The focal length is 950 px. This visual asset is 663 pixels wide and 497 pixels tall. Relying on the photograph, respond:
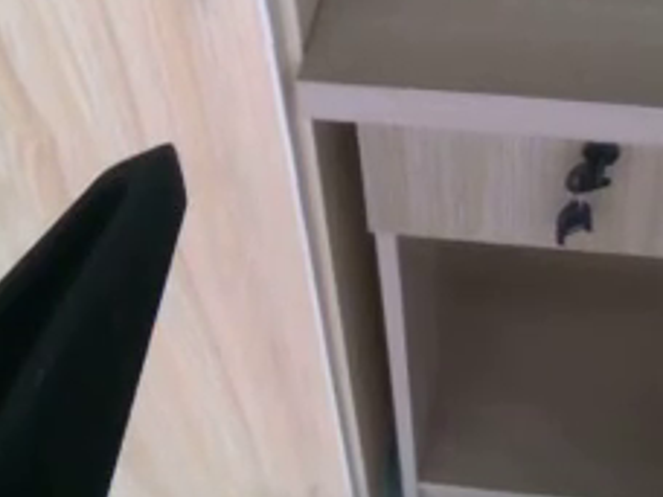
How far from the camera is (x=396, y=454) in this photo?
93.1 cm

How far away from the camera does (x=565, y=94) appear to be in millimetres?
475

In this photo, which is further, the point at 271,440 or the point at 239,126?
the point at 271,440

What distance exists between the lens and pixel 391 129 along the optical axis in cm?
51.8

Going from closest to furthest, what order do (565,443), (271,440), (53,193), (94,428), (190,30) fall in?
(94,428), (190,30), (53,193), (271,440), (565,443)

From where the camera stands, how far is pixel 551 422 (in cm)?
92.7

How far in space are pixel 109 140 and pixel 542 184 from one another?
0.245 meters

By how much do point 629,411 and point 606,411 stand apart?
0.023 m

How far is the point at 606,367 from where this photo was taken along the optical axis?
3.116 feet

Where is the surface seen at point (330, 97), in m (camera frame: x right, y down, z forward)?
(0.001, -0.079, 0.496)

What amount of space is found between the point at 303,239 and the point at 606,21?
0.222 metres

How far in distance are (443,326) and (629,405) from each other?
0.206 metres

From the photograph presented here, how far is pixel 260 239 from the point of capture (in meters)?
0.593

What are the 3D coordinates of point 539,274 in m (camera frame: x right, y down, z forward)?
(0.229, 0.029, 1.018)

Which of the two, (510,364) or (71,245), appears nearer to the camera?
(71,245)

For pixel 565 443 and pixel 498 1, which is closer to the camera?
pixel 498 1

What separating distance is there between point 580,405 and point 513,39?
53.1 centimetres

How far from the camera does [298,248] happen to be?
59.6cm

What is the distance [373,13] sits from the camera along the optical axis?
0.523 meters

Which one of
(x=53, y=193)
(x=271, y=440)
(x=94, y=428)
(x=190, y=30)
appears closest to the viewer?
(x=94, y=428)

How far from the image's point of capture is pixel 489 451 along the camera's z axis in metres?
0.918

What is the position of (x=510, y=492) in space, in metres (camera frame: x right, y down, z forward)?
(0.172, 0.233, 0.896)

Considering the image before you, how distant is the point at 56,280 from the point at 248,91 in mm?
405
